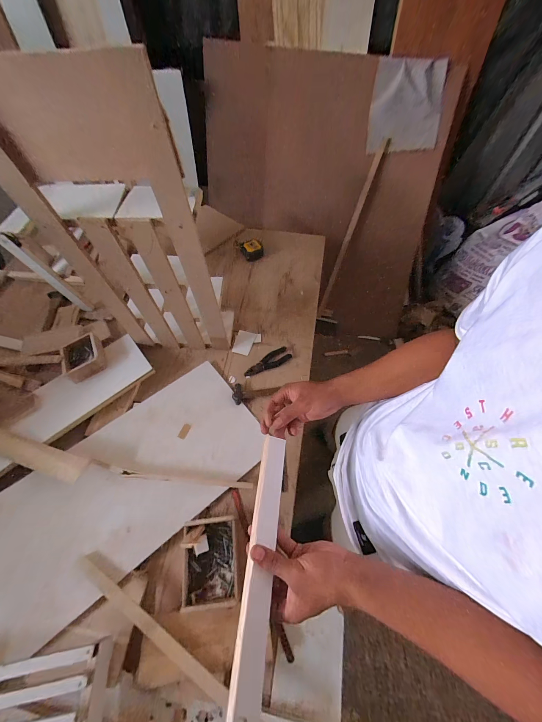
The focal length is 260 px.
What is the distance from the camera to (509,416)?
230mm

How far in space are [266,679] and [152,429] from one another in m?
0.521

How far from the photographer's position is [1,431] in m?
0.649

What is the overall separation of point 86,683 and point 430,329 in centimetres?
173.6

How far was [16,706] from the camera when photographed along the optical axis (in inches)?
15.31

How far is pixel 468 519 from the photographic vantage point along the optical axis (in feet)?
0.850

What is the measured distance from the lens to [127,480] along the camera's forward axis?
596mm

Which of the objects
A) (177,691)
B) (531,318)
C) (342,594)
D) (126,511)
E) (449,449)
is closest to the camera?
(531,318)

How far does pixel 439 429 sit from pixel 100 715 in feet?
2.274

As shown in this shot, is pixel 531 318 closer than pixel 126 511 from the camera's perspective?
Yes

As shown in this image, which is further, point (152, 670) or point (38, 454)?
point (38, 454)

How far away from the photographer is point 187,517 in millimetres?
572

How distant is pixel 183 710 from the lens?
0.438 meters

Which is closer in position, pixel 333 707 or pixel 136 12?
pixel 136 12

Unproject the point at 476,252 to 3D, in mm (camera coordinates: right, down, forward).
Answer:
(1139, -603, 1462)

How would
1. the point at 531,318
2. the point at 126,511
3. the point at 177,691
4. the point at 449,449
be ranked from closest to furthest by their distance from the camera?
the point at 531,318 < the point at 449,449 < the point at 177,691 < the point at 126,511

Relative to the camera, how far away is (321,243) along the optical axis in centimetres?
104.2

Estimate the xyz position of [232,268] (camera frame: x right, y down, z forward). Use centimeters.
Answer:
(-15.0, -36.2, 103.1)

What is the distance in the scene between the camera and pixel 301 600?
309mm

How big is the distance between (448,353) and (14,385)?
1063mm

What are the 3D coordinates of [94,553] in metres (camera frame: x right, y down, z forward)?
(-0.361, 0.393, 0.537)

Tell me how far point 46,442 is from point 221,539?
1.544ft

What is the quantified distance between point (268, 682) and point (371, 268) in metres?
1.882
